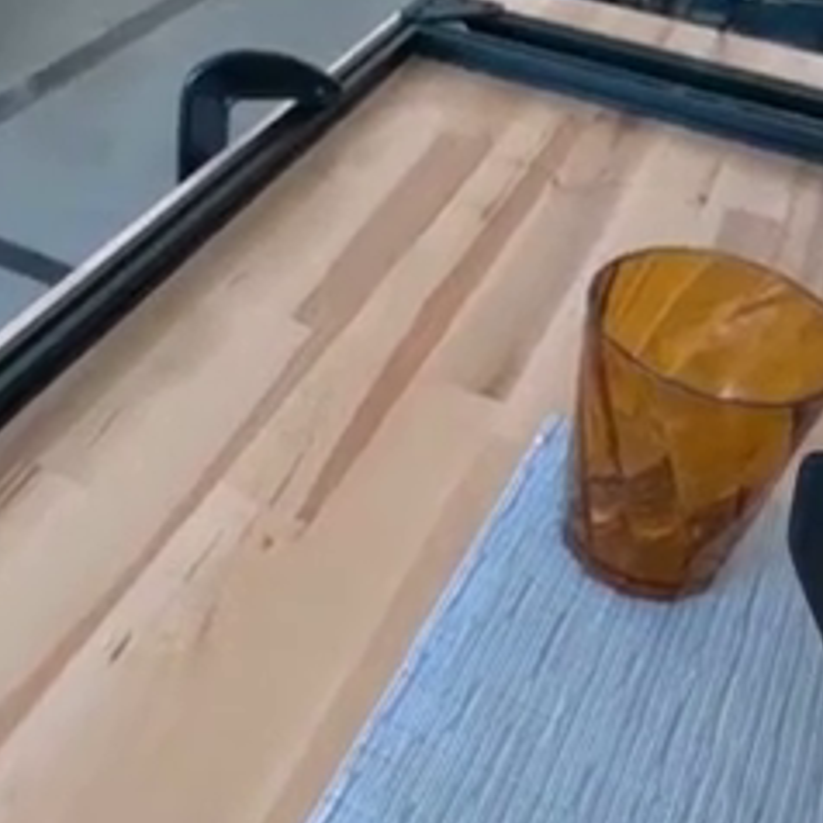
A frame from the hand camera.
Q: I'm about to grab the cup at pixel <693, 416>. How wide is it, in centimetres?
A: approximately 7.9 centimetres
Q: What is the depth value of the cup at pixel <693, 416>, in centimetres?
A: approximately 37.7 centimetres
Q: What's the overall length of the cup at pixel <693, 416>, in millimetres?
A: approximately 132 millimetres
